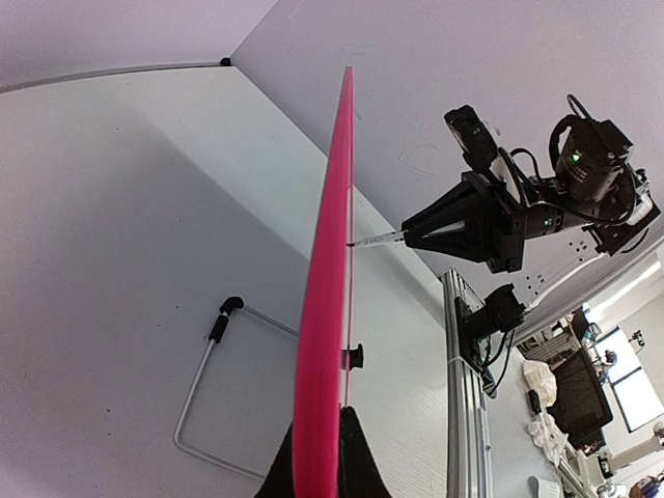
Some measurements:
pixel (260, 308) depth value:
35.2 cm.
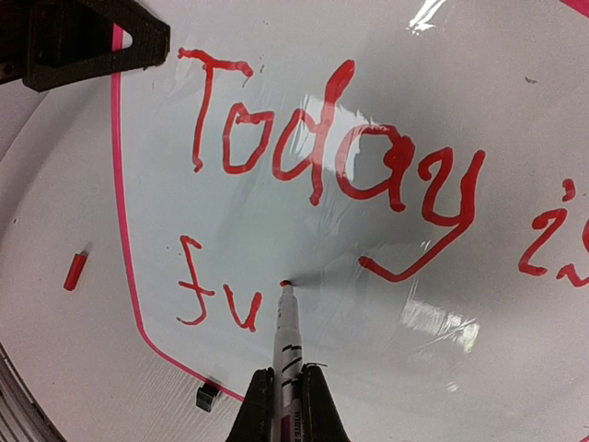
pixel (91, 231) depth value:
29.6 cm.
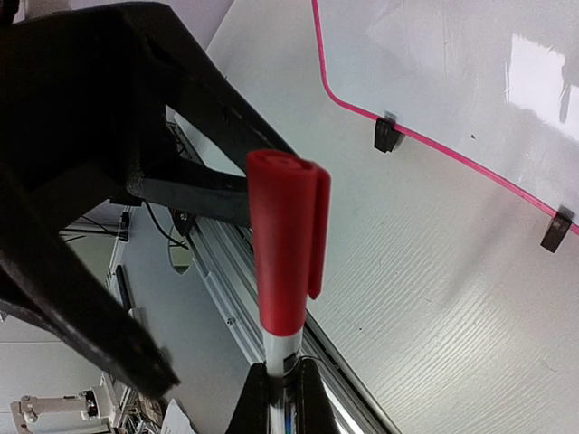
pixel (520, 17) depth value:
11.3 cm.
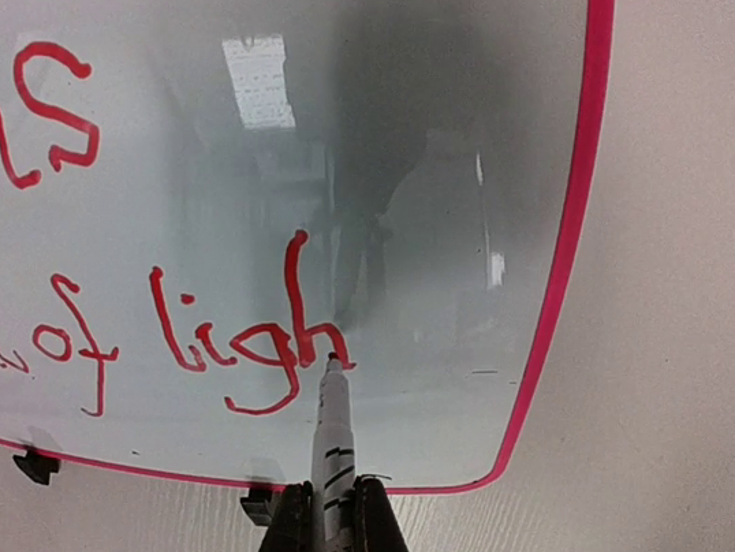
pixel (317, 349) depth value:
15.4 cm.
